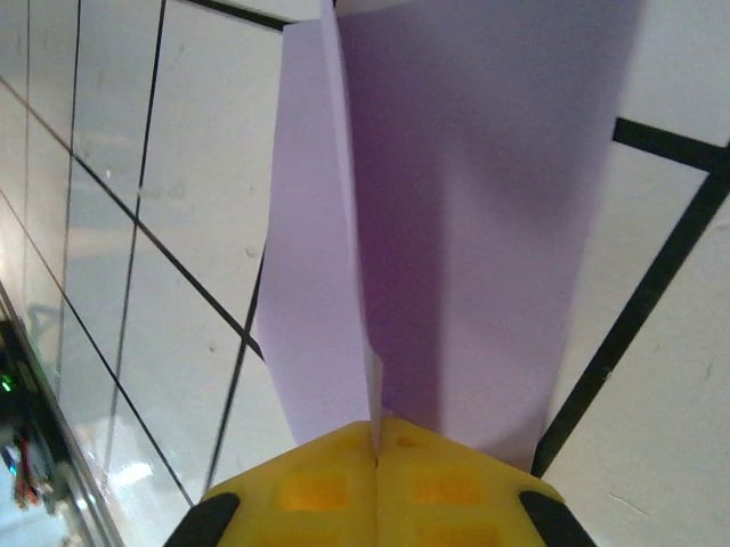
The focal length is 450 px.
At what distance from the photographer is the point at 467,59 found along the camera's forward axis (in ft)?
0.312

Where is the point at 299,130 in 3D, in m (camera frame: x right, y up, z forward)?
(-0.019, 0.044, 0.132)

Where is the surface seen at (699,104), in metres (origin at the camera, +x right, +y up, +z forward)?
(0.052, 0.027, 0.070)

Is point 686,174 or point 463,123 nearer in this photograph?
point 686,174

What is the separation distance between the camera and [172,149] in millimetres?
185

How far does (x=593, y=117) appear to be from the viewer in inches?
3.15

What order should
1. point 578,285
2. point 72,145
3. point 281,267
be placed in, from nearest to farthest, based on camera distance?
point 578,285 → point 281,267 → point 72,145

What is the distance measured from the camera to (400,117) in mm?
108

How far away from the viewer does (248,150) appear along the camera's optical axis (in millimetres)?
150

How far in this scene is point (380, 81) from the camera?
0.364 feet

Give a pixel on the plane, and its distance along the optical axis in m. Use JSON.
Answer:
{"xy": [456, 205], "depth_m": 0.100}

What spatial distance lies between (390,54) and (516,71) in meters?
0.033

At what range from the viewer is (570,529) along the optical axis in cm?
5.5

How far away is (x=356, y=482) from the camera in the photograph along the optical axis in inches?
2.61

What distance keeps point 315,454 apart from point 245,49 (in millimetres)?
129

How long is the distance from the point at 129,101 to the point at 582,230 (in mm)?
210

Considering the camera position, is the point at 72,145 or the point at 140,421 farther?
the point at 72,145
